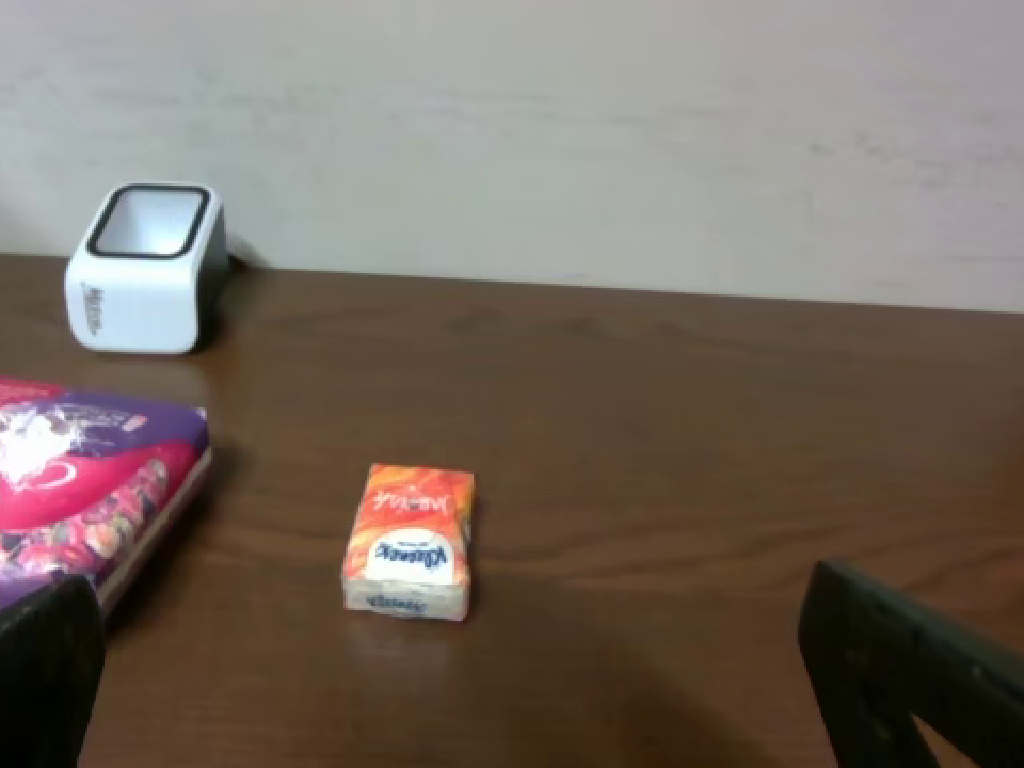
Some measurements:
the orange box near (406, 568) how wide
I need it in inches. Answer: Around 1.9 in.
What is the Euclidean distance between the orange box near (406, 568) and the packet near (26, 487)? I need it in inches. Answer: Around 6.2 in.
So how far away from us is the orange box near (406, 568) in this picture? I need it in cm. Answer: Around 28.6 cm.
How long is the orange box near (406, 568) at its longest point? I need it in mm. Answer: Around 70 mm.
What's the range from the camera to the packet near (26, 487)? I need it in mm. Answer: Around 276 mm.
